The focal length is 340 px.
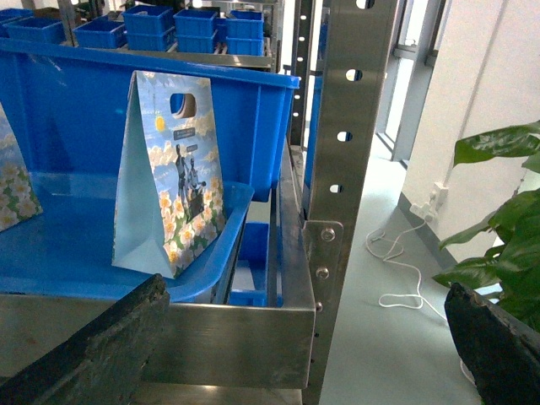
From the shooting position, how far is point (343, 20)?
0.244m

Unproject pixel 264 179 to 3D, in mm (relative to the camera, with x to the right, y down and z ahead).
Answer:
(-20, -43, 462)

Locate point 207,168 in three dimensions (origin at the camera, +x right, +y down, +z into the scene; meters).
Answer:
(-0.070, -0.042, 0.333)

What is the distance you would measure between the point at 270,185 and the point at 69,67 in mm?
283

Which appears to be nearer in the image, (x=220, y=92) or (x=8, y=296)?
(x=8, y=296)

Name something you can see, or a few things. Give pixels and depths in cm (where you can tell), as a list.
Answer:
- bag (169, 181): 26.5 cm
- white cable (405, 264)
- plant (505, 211): 84.3 cm

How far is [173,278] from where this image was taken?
0.898 ft

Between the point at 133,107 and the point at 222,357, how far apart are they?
17.9 centimetres

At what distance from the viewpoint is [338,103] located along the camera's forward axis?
10.75 inches

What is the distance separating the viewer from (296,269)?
265mm

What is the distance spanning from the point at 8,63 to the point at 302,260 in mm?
414

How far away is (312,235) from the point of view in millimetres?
335

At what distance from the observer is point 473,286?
0.863m

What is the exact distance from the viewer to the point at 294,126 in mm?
922

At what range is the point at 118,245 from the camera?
0.865ft

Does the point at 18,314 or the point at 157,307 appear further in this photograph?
the point at 18,314

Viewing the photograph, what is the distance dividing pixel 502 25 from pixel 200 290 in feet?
4.921
